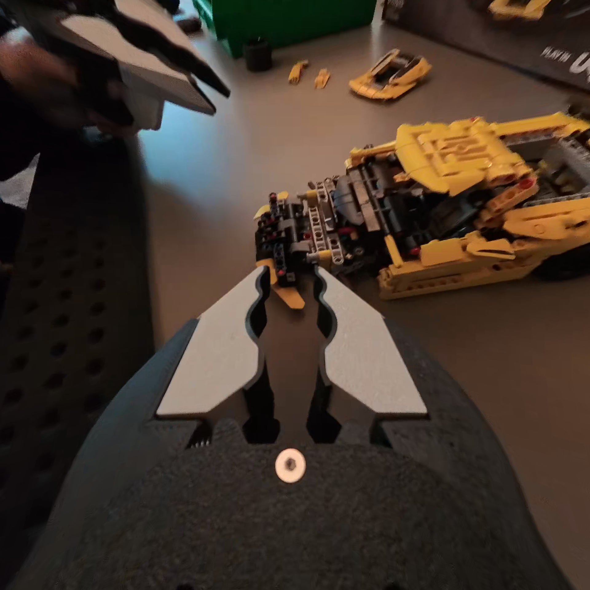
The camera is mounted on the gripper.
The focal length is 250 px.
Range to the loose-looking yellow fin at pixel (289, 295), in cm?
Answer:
Its depth is about 17.9 cm.
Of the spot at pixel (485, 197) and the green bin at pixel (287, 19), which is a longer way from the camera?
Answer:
The green bin at pixel (287, 19), it's more distant.
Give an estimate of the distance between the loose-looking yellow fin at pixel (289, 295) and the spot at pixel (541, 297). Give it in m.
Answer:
Straight line: 0.177 m.
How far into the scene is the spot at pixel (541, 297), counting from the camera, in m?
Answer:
I'd estimate 0.173 m.
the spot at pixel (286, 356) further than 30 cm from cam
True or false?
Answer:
false
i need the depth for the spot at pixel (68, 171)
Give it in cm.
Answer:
25.4 cm.
